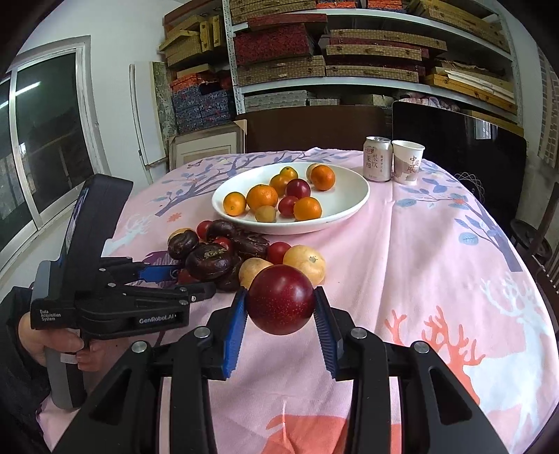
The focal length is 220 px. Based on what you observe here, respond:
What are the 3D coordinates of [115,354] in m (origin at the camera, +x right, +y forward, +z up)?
(-0.168, 0.145, -0.118)

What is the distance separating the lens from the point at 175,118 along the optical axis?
4.562 feet

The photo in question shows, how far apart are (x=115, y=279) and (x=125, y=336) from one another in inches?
3.34

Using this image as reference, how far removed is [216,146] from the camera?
1.273m

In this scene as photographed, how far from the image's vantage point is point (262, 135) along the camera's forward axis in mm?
1212

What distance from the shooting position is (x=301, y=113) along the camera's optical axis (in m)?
1.083

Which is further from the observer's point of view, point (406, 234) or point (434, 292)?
point (406, 234)

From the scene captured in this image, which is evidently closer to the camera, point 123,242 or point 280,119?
point 123,242

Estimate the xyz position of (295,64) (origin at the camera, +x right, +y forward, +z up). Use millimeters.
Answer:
(82, 914, 977)

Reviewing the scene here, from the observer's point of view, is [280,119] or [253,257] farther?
[280,119]

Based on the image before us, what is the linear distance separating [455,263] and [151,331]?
300 millimetres

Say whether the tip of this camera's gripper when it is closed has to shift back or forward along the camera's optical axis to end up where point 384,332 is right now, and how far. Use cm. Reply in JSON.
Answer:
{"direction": "forward", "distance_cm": 2.1}

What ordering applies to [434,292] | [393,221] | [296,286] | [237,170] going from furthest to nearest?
[237,170], [393,221], [434,292], [296,286]

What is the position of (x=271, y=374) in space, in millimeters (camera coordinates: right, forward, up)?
(-7, 137, -102)

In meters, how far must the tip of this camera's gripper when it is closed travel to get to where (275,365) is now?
0.063

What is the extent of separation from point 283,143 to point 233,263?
1156 millimetres

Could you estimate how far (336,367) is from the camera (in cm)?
6.4

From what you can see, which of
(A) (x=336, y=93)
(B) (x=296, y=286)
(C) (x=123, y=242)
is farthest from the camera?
(A) (x=336, y=93)

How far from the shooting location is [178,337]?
170 millimetres

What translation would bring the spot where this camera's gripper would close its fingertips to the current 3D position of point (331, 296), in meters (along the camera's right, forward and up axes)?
(0.047, 0.066, -0.019)

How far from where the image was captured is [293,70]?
94.2 cm

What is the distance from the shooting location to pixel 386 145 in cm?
36.9

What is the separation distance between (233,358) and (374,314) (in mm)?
138

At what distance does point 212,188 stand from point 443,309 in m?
0.474

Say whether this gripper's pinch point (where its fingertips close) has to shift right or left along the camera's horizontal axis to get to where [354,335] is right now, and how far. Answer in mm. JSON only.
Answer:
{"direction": "right", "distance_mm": 27}

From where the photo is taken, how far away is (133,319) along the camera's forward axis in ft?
0.356

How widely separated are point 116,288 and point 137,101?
1.605 metres
